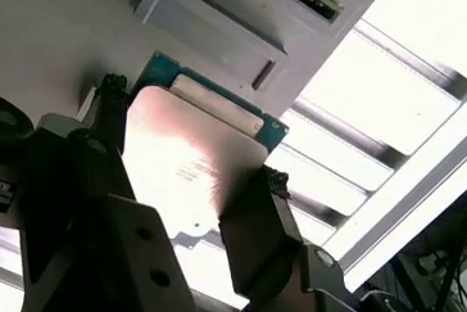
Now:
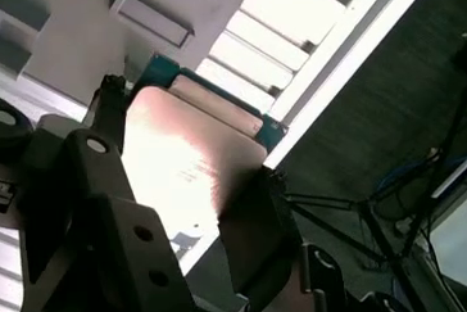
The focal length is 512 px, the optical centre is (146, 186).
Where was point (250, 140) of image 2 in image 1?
moved
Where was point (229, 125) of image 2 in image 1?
moved
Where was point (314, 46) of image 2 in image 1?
[404, 158]
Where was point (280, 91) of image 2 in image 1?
[344, 218]
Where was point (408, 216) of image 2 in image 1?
[433, 252]
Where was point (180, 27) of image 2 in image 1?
hidden
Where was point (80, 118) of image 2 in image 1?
hidden
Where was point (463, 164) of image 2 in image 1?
out of view
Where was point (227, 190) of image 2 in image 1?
moved
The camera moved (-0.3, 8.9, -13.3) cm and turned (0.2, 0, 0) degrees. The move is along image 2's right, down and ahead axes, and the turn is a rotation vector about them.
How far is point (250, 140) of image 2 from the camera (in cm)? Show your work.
In image 1: it moved, so can't triangulate
Depth ≈ 14.2 cm
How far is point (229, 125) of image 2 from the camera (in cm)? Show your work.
In image 1: it moved, so can't triangulate
Depth ≈ 14.0 cm
